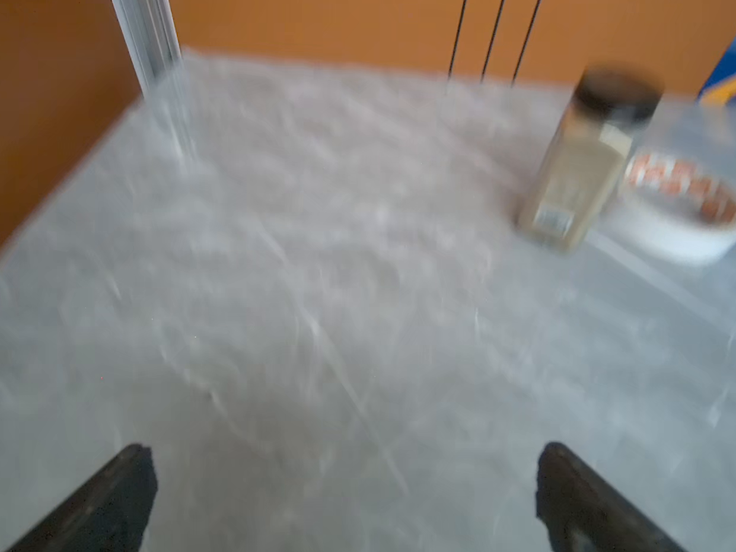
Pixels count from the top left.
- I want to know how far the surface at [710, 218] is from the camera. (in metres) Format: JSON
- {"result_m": 0.323}
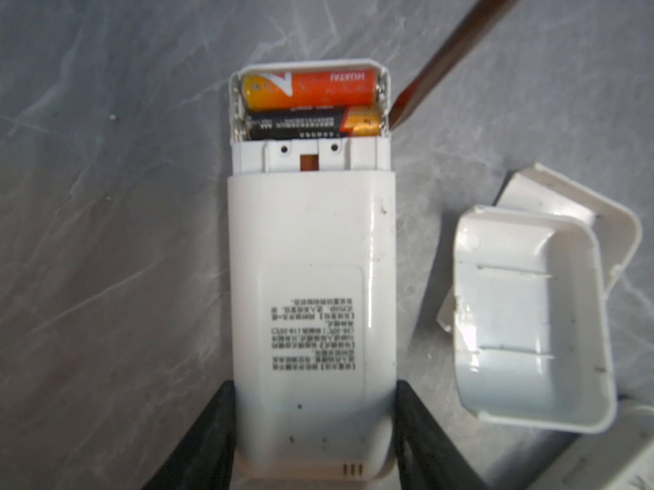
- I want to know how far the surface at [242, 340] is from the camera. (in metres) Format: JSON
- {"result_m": 0.087}
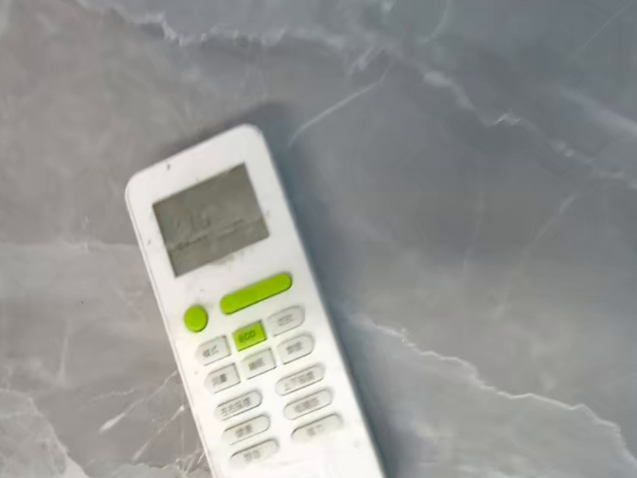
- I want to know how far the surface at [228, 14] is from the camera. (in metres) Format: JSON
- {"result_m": 0.215}
